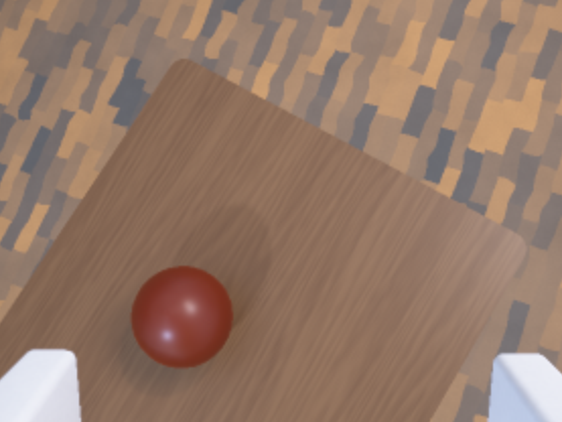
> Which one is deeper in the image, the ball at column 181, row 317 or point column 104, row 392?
Point column 104, row 392.
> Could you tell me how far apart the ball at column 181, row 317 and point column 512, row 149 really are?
~215 millimeters.
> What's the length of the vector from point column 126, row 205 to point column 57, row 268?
~59 millimeters.
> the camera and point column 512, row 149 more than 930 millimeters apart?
No.
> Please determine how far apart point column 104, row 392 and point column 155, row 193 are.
~126 millimeters.
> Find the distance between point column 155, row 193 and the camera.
~408 millimeters.
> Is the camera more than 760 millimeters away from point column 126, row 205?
No.
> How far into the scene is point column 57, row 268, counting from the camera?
~406 millimeters.
